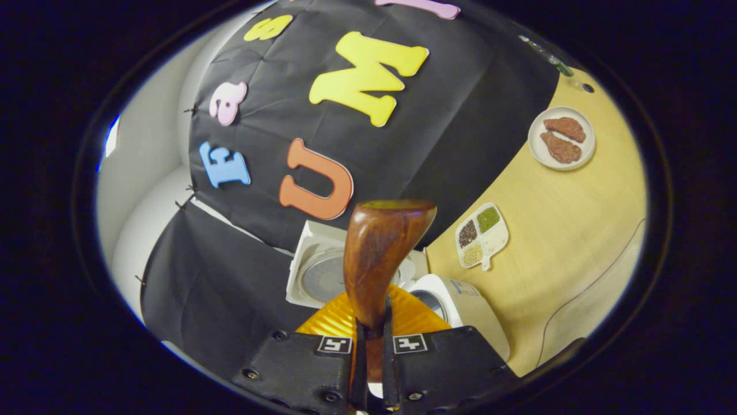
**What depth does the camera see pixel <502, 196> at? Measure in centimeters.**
41.6 cm

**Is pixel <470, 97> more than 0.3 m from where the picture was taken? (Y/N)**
Y

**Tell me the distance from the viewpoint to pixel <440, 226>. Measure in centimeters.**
70.3 cm

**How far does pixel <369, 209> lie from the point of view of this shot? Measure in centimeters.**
7.3 cm

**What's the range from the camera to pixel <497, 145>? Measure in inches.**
17.5 in

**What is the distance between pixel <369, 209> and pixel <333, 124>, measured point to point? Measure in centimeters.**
57.5 cm

